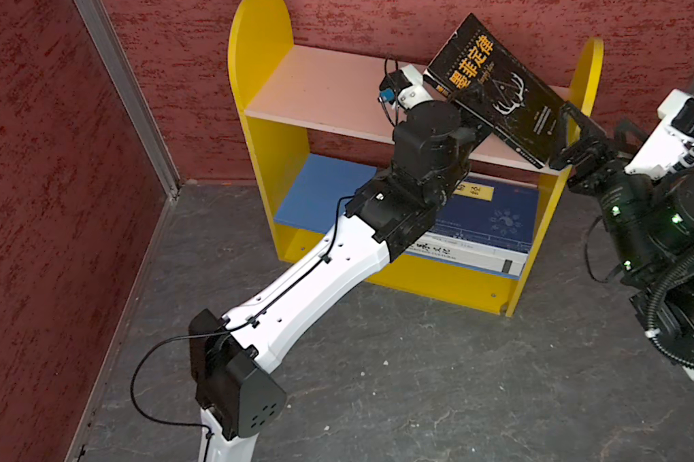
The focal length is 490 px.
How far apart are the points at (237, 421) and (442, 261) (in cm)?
51.4
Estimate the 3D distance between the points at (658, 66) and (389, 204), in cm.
81.8
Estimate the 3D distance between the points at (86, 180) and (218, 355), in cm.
60.9
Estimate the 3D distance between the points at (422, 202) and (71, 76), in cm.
73.7
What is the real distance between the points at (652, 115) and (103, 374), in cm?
130.0
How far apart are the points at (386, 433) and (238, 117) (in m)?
0.588
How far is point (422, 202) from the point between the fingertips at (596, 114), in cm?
24.1
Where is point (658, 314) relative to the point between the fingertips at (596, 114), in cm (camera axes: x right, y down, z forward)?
0.3, 22.1, -13.1
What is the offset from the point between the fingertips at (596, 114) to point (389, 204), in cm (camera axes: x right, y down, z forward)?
-25.1, 11.1, -4.7
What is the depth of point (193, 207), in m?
1.207
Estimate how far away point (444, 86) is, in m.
0.668
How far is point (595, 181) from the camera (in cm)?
54.4
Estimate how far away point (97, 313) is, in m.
0.961
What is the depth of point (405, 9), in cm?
92.8
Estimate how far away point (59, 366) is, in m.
0.846
